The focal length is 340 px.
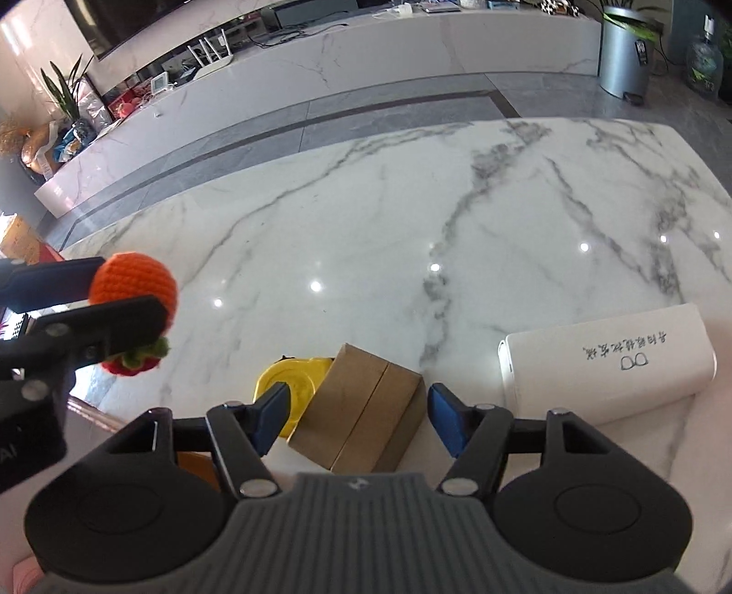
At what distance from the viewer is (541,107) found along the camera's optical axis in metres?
1.001

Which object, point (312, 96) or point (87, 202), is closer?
point (312, 96)

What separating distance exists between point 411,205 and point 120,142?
1.922 m

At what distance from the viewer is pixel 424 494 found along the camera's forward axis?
5.4cm

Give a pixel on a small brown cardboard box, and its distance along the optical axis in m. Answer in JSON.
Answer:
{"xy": [366, 411], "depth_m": 0.150}

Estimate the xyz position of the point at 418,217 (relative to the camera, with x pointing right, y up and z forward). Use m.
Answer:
(0.048, 0.076, 0.280)

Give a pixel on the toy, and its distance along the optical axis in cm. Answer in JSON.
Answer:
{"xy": [133, 288], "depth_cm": 11.4}

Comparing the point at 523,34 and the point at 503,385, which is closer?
the point at 503,385

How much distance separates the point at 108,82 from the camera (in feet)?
4.037

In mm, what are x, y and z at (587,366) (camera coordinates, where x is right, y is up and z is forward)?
(126, -33, 158)

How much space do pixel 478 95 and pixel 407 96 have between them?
0.287 metres

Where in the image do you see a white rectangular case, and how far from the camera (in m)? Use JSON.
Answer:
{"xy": [608, 361], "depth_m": 0.156}

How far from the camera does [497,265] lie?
0.240 m

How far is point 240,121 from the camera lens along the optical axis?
141.1 centimetres

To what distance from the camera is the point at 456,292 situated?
0.777 ft

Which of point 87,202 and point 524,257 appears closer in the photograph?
point 524,257

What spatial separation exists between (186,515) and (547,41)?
1788 millimetres

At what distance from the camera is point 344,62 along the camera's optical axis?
119.3cm

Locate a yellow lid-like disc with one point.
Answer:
[292, 379]

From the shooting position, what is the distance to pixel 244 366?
0.247 meters

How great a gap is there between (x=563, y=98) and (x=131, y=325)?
61.06 inches
